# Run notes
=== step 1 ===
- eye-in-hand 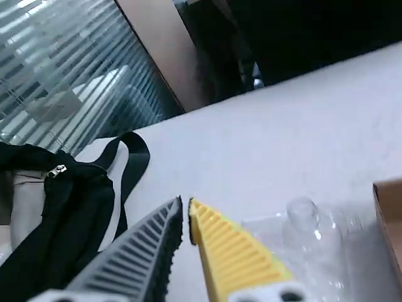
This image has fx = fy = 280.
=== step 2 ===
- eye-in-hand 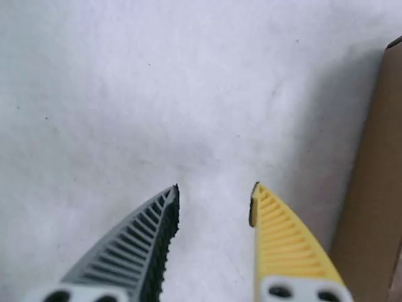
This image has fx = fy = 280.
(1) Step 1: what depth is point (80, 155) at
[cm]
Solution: approximately 63.6 centimetres
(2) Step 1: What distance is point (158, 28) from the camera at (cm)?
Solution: approximately 110.0 centimetres
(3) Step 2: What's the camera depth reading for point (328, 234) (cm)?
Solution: approximately 15.2 centimetres
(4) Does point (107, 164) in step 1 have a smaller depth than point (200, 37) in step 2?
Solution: no
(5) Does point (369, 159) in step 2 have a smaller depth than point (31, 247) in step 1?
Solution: yes
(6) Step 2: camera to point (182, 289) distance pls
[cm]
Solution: approximately 15.3 centimetres
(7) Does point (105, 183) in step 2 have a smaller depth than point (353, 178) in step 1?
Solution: yes
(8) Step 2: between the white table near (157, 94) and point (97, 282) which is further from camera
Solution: the white table near (157, 94)
